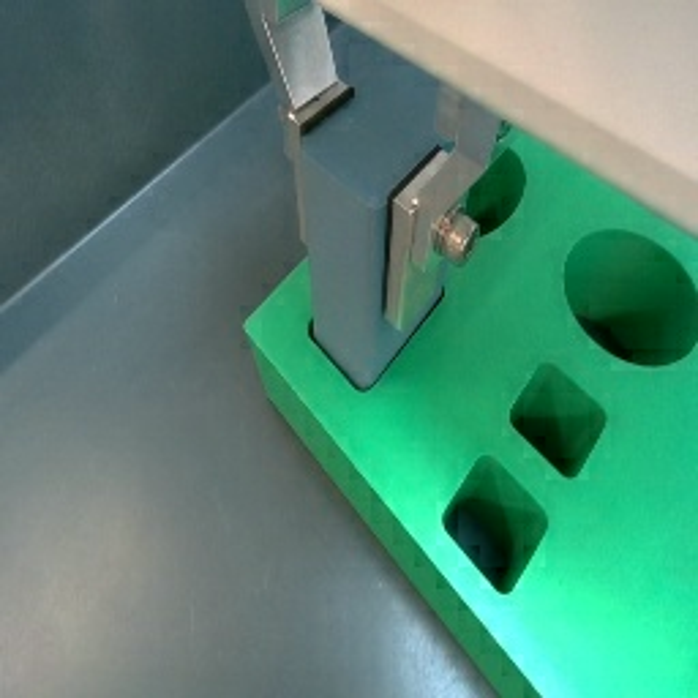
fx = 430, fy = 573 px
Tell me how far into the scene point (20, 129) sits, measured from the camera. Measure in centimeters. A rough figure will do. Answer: Around 22 centimeters
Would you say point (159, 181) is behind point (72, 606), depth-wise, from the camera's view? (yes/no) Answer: Yes
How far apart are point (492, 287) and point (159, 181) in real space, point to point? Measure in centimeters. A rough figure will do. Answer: Around 22 centimeters
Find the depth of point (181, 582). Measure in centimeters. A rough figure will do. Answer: Around 18 centimeters
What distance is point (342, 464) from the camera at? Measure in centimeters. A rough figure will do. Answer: Around 16 centimeters
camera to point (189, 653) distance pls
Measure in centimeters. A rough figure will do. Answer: Around 17 centimeters
